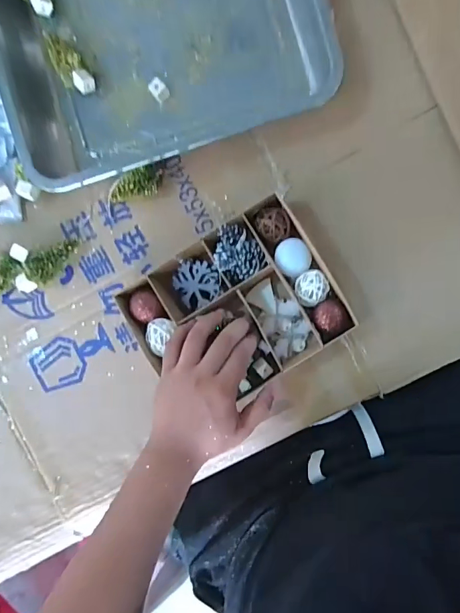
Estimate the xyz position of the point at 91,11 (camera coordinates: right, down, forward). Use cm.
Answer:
(-14.2, -31.9, 56.0)

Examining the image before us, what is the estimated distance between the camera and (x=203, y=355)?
0.425m

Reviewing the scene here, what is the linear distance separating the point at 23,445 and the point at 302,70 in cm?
53.2

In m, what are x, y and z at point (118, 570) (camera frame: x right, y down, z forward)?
(-0.097, 0.243, 0.373)

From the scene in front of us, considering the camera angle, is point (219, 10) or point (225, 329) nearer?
point (225, 329)

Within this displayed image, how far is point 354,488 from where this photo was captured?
14.99 inches

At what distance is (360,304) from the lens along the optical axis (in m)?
0.452

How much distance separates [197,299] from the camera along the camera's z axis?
484mm

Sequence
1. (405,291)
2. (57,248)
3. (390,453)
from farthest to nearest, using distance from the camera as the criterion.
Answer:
(57,248) → (405,291) → (390,453)

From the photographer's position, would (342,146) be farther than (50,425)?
No

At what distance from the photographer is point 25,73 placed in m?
0.534

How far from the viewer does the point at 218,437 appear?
1.332 ft

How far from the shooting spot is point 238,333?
436mm

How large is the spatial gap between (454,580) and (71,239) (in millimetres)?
507

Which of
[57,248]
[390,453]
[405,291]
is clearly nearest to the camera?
[390,453]

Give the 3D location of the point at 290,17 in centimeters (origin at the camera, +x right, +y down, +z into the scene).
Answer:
(7.3, -29.7, 48.8)

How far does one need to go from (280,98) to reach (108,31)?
0.693 ft

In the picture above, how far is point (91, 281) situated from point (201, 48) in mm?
285

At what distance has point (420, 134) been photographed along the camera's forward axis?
17.73 inches

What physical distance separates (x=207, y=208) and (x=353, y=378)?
253 mm

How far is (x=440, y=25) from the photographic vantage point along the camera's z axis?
43.9 centimetres

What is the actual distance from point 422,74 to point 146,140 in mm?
307
